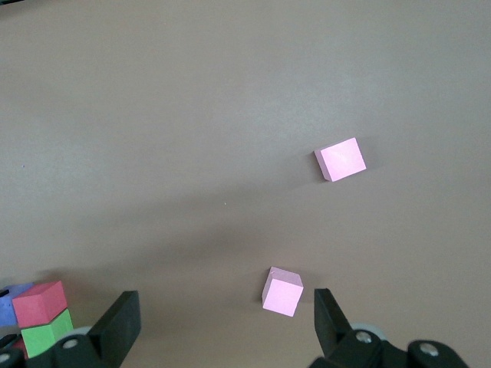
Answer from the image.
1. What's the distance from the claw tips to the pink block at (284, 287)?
405 mm
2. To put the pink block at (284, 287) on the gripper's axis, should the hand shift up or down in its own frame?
down
